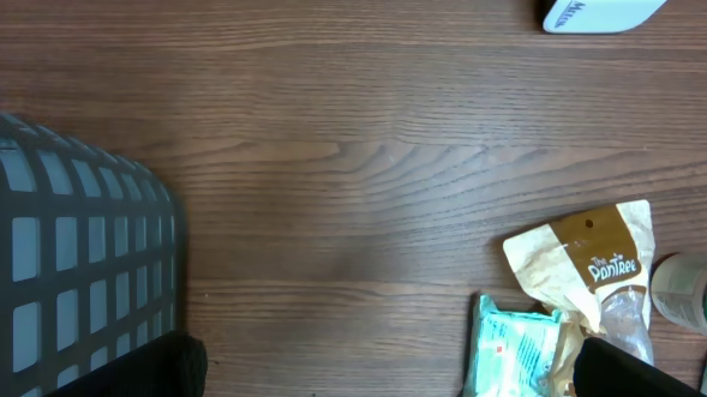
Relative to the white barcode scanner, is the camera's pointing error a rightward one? No.
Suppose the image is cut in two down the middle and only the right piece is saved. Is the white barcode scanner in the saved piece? Yes.
